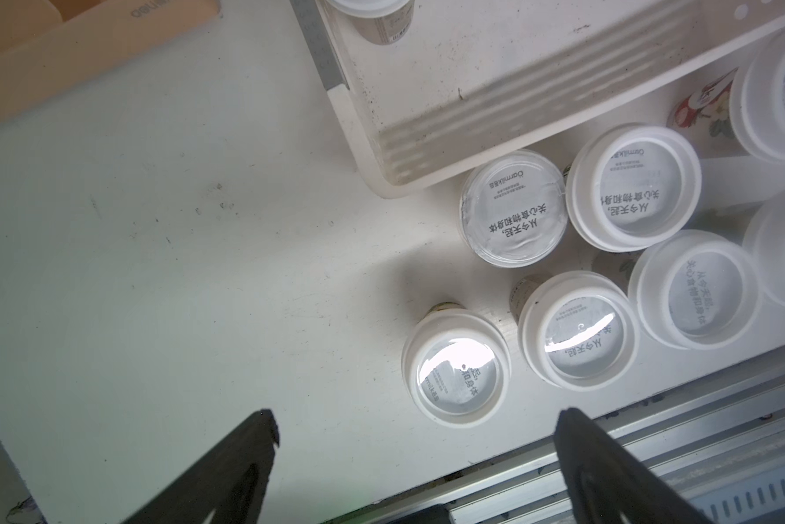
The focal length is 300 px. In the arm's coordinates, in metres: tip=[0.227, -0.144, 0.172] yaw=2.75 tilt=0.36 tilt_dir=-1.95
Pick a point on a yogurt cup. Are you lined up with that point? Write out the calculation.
Yogurt cup: pixel (456, 357)
Where the gripper would land: (418, 321)
Gap right in the picture: about 0.023 m
Gap up in the picture: about -0.017 m
Picture right, in the arm's axes = (cos(yaw), sin(yaw)) = (cos(2.75), sin(2.75)) = (-0.924, 0.382)
Picture up, in the arm's axes = (-sin(yaw), cos(yaw)) = (-0.382, -0.924)
Move = gap right * picture right + gap up * picture up = 0.023 * (-0.924, 0.382) + (-0.017) * (-0.382, -0.924) = (-0.015, 0.024) m
Target = tip + move = (0.227, -0.144) + (-0.015, 0.024) = (0.212, -0.120) m
Distance to move = sqrt((-0.015)^2 + 0.024^2) = 0.028 m
Lined up (within 0.02 m)? 0.028 >= 0.02, so no
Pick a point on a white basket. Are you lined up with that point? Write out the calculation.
White basket: pixel (503, 69)
Where the gripper would land: (418, 321)
Gap right in the picture: about 0.068 m
Gap up in the picture: about 0.172 m
Picture right, in the arm's axes = (cos(yaw), sin(yaw)) = (cos(2.75), sin(2.75)) = (-0.924, 0.382)
Picture up, in the arm's axes = (-sin(yaw), cos(yaw)) = (-0.382, -0.924)
Move = gap right * picture right + gap up * picture up = 0.068 * (-0.924, 0.382) + 0.172 * (-0.382, -0.924) = (-0.129, -0.133) m
Target = tip + move = (0.227, -0.144) + (-0.129, -0.133) = (0.098, -0.277) m
Distance to move = sqrt((-0.129)^2 + (-0.133)^2) = 0.185 m
Lined up (within 0.02 m)? 0.185 >= 0.02, so no
